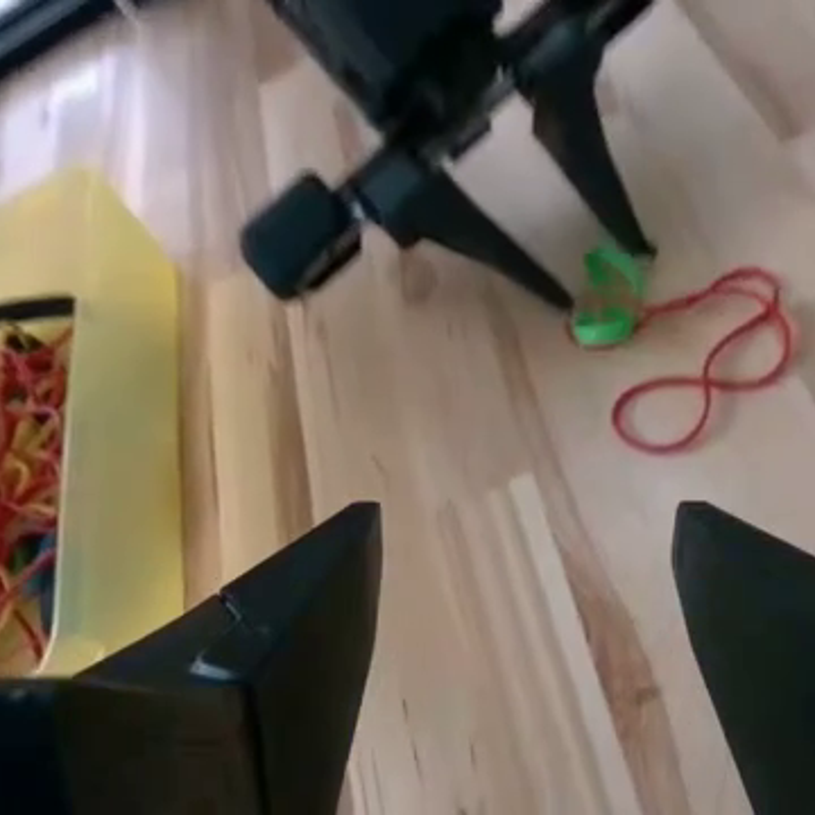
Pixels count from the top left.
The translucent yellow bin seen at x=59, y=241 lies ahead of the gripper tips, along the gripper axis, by 27.8 centimetres.
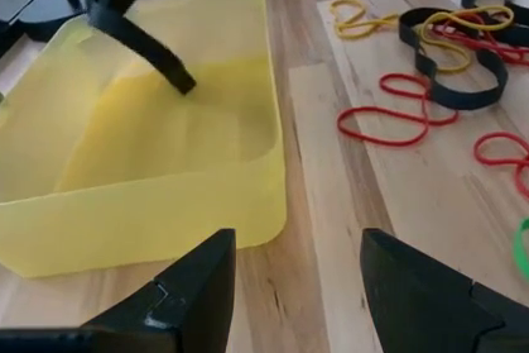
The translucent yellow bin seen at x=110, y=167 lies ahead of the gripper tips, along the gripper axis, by 19.7 centimetres.
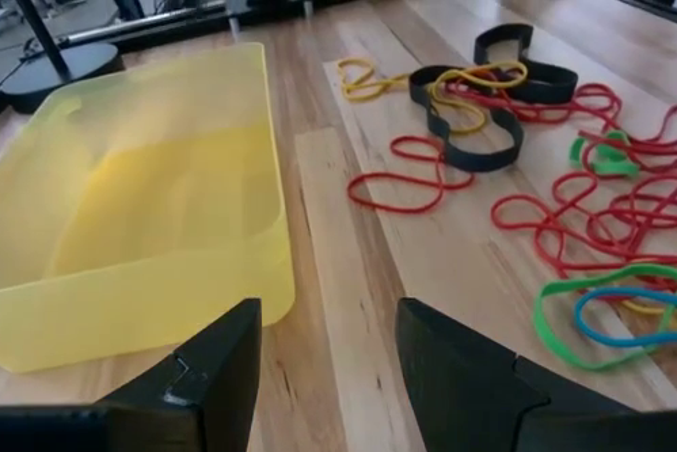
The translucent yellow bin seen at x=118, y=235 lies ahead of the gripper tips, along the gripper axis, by 20.0 centimetres.
